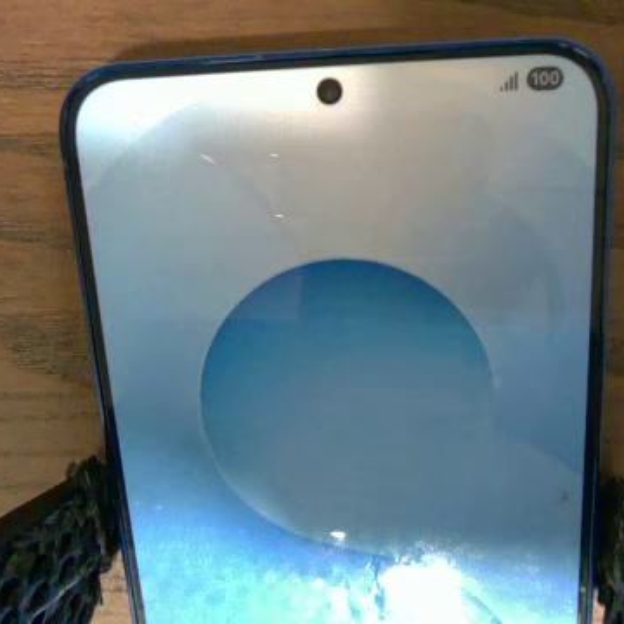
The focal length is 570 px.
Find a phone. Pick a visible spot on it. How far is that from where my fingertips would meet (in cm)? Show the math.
Where the fingertips would meet: pixel (348, 511), depth ≈ 9.5 cm
Phone: pixel (340, 200), depth ≈ 7.9 cm
Forward = object depth − fingertip depth = 7.9 − 9.5 = -1.6 cm
Right of the fingertips ≈ -0.1 cm
Down from the fingertips ≈ -4.9 cm
Distance = √(forward² + right² + down²) = √((-1.6)² + (-0.1)² + (-4.9)²) = 5.2 cm
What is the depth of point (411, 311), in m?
0.083
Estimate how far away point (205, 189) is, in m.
0.079
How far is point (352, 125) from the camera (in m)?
0.077
